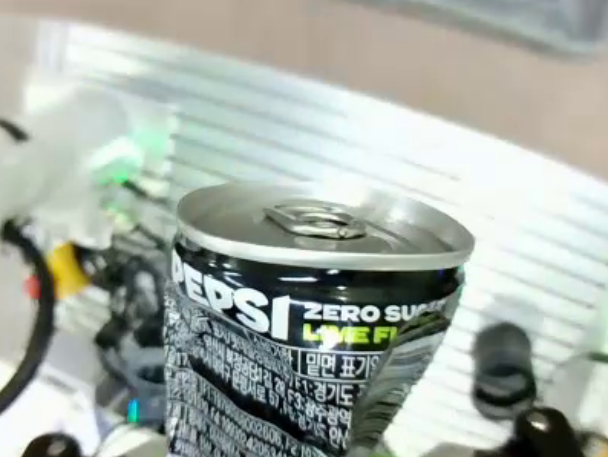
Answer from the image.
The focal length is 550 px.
Which sits closer to the camera, the can located at (x=305, y=332) or the surface at (x=457, y=101), in this frame?
A: the can located at (x=305, y=332)
B: the surface at (x=457, y=101)
A

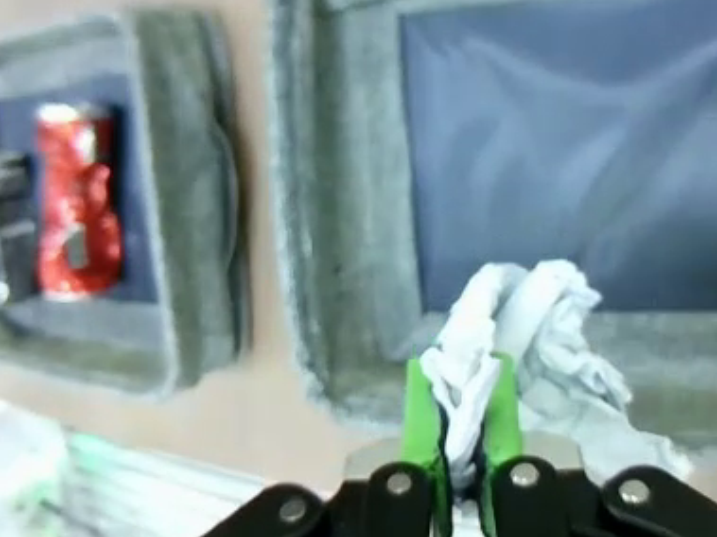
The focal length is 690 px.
Which sits closer to the camera, the surface at (x=74, y=21) or the paper wad located at (x=540, y=328), in this frame?
A: the paper wad located at (x=540, y=328)
B: the surface at (x=74, y=21)
A

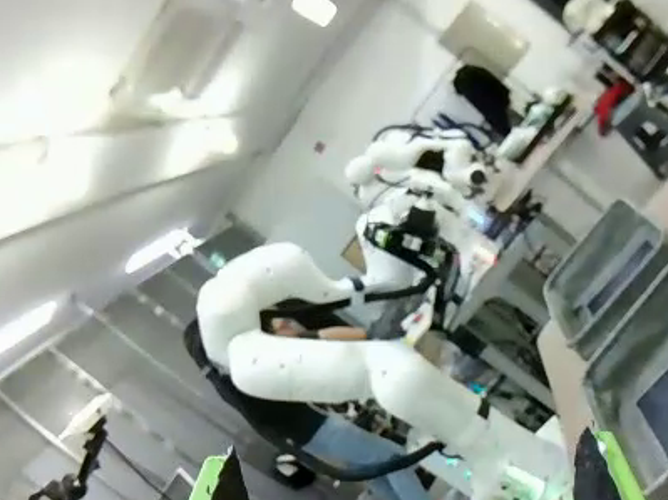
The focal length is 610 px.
Which sits closer to the camera, the surface at (x=339, y=353) or the surface at (x=235, y=428), in this frame?
A: the surface at (x=339, y=353)
B: the surface at (x=235, y=428)
A

